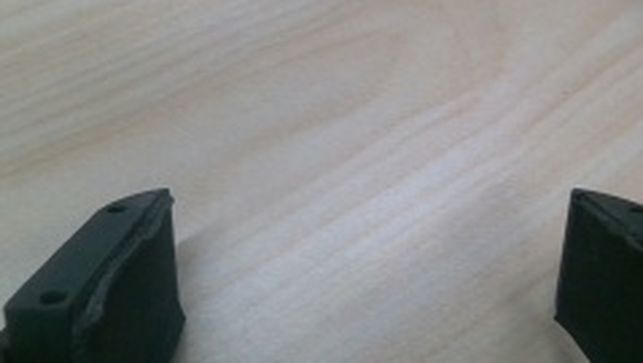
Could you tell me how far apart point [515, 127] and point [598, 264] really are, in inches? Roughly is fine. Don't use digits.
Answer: Two inches
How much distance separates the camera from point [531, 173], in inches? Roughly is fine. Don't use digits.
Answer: Five inches
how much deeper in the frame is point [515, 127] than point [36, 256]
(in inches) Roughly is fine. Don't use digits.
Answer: One inch
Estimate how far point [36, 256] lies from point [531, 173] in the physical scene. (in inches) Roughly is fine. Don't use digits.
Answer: Four inches
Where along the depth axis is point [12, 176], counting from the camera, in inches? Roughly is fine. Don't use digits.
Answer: Five inches
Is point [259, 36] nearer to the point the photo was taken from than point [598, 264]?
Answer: No
